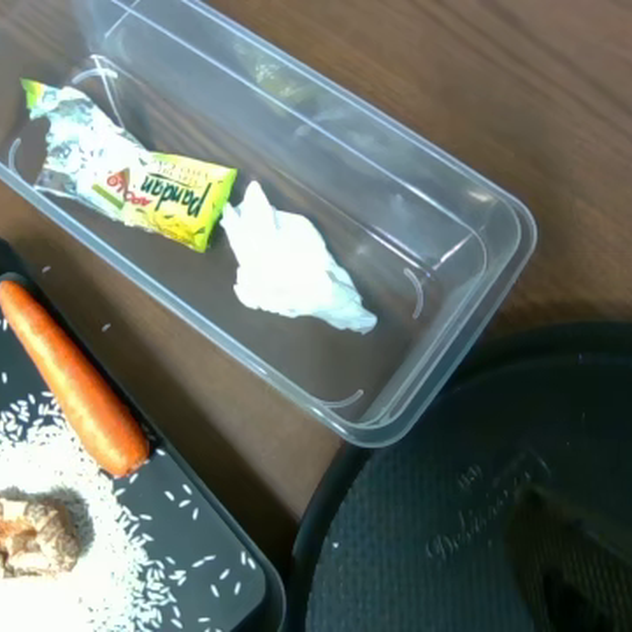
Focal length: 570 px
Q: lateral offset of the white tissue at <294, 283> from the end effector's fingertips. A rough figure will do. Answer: Best guess: 3 centimeters to the right.
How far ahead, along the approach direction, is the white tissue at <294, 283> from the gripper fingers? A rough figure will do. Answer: Around 22 centimeters forward.
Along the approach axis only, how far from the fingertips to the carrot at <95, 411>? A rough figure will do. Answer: It's 19 centimeters.
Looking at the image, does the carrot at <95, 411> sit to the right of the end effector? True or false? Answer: False
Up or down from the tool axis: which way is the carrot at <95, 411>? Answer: The gripper should go down.
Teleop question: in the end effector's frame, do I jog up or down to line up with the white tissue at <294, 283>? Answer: Move the gripper down.
